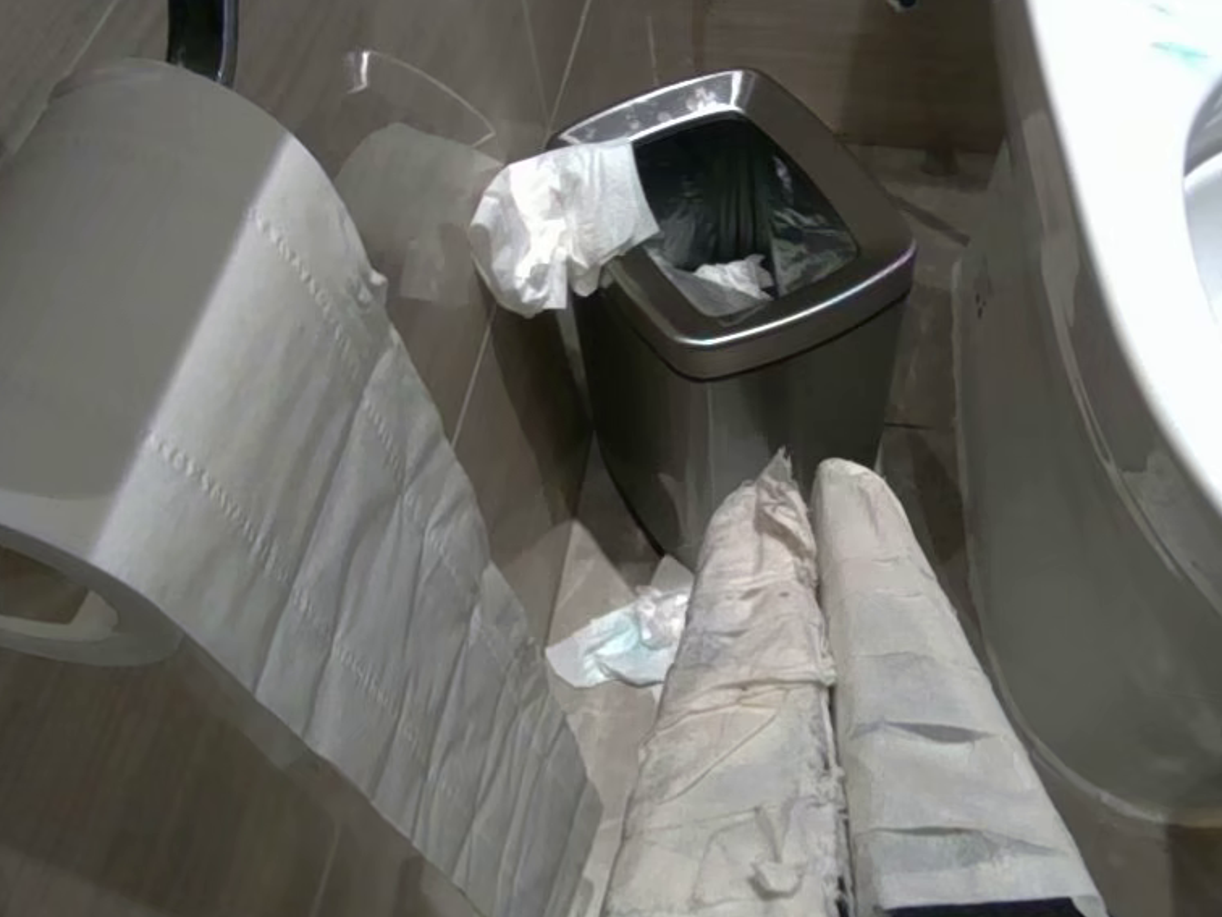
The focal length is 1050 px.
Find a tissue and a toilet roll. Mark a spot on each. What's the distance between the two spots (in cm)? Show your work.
Tissue: at (563, 217), depth ≈ 64.5 cm
Toilet roll: at (139, 406), depth ≈ 18.2 cm
Offset across the image ≈ 19.0 cm
Depth offset = 64.5 - 18.2 = 46.3 cm
Total distance = sqrt(offset across the image^2 + depth offset^2) = sqrt(19.0^2 + 46.3^2) = 50.0 cm
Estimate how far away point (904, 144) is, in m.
1.161
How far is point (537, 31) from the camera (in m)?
0.680
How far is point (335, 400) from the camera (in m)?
0.239
